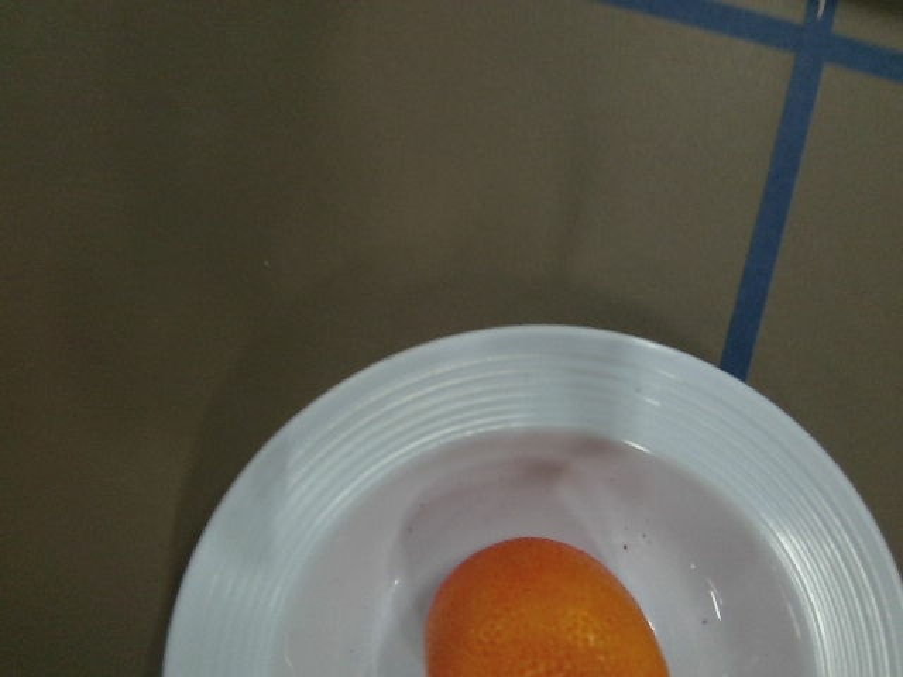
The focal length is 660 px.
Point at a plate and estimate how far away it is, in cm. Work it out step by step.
Position in the image: (354, 481)
Endpoints: (223, 501), (861, 501)
Size in pixels = 861 − 223 = 638 px
Actual size ≈ 18.2 cm
Depth = focal length × actual size ÷ size in pixels = 660 × 18.2 ÷ 638 = 18.8 cm
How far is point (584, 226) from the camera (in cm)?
22.1
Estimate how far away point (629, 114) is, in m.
0.22
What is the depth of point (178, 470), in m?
0.22
